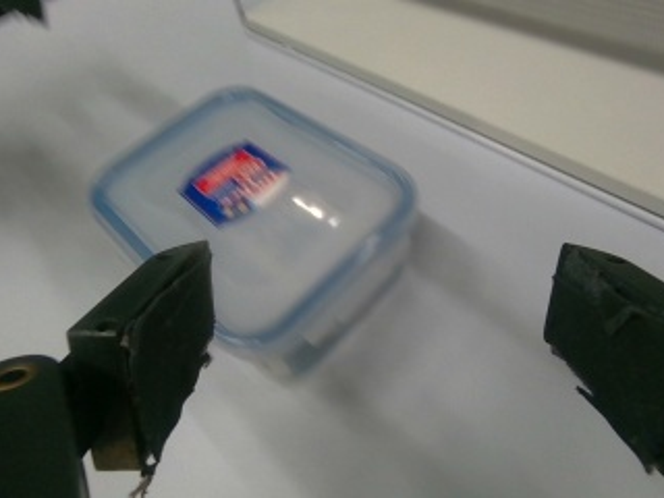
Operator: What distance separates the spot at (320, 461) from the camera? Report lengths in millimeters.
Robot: The camera sees the spot at (320, 461) at a depth of 160 millimeters.
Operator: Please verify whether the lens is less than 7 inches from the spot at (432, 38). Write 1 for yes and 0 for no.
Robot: 0
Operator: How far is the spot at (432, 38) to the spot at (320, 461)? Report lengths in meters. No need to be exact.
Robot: Between the spot at (432, 38) and the spot at (320, 461), the distance is 0.25 meters.
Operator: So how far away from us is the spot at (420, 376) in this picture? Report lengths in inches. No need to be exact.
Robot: The distance from the camera to the spot at (420, 376) is 7 inches.
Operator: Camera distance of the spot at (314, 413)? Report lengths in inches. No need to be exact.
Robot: The depth of the spot at (314, 413) is 7 inches.
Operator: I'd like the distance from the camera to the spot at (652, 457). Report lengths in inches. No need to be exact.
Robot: Relative to the camera, the spot at (652, 457) sits at a depth of 3 inches.
